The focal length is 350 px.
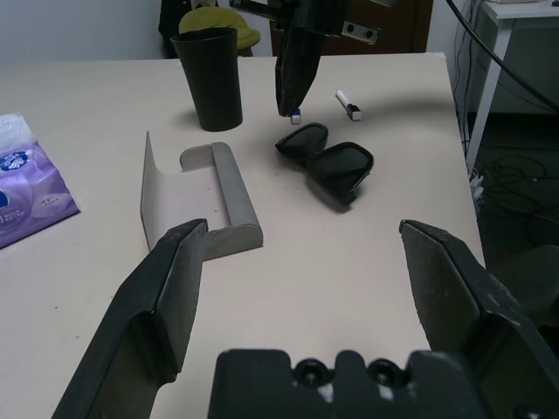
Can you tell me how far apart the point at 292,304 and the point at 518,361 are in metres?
0.160

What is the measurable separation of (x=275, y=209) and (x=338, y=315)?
4.90 inches

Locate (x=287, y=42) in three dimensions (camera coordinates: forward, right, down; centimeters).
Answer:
(29.0, 0.7, -14.3)

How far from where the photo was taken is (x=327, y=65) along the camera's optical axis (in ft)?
2.236

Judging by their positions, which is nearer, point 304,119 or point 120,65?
point 304,119

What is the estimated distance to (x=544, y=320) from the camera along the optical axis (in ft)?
1.142

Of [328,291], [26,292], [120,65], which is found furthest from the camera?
[120,65]

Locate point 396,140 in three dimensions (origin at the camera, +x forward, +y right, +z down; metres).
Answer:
(0.392, 0.134, -0.079)

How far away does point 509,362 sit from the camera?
0.073 metres

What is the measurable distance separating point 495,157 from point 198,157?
1.827 meters

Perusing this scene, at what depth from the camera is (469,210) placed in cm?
27.7

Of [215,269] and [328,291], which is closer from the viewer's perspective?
[328,291]

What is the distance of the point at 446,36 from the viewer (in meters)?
1.745

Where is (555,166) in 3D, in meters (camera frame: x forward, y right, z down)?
(1.617, 1.313, -0.208)

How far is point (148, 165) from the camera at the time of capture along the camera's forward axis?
1.023 feet

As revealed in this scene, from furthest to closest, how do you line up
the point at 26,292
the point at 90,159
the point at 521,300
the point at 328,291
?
the point at 90,159, the point at 521,300, the point at 26,292, the point at 328,291

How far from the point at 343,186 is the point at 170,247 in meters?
0.220

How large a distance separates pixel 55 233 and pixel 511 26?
59.57 inches

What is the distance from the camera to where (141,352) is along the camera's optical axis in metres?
0.078

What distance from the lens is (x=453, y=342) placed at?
0.087 metres

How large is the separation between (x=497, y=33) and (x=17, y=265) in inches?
61.19

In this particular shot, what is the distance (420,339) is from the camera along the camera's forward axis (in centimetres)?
19.3
